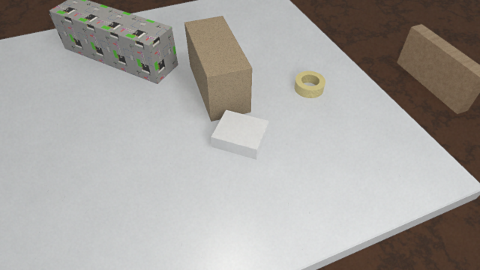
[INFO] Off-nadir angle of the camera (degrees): 42
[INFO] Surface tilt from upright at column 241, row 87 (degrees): 0
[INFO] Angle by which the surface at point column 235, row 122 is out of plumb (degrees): 90
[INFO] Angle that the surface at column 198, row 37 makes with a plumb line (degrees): 90
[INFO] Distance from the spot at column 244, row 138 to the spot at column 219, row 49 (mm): 148
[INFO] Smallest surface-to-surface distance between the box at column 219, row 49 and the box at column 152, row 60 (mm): 23
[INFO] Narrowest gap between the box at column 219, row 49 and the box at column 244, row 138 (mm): 4
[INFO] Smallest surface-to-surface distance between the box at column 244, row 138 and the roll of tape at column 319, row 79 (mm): 105
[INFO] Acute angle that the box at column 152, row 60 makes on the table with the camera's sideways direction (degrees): 28
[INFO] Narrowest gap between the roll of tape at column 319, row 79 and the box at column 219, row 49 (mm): 94
